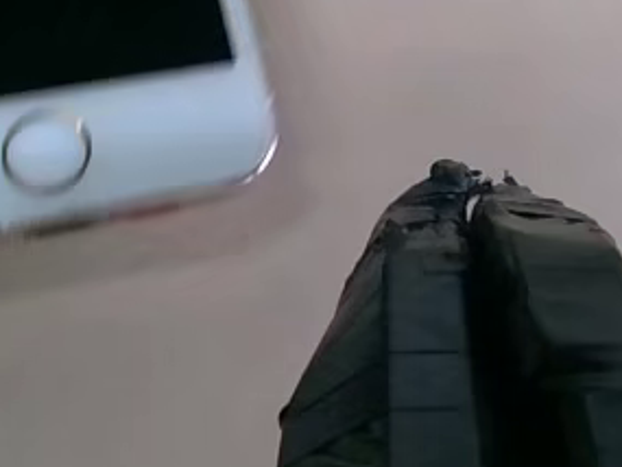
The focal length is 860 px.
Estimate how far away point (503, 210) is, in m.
0.084
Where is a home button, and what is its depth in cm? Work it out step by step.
Location: (46, 151)
Edge pixels: (3, 152), (90, 152)
Span in the image = 90 − 3 = 87 px
True span ≈ 1.0 cm
Distance from the camera = focal length × true span ÷ span in the image = 860 × 1.0 ÷ 87 = 9.9 cm
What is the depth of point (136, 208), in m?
0.114
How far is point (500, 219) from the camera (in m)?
0.080
